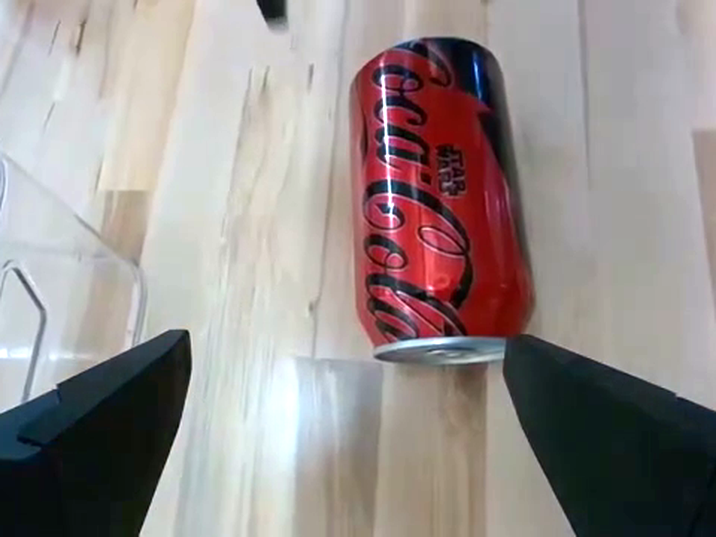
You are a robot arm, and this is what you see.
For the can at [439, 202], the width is 5.7 centimeters.
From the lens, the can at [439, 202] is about 16.3 centimeters away.
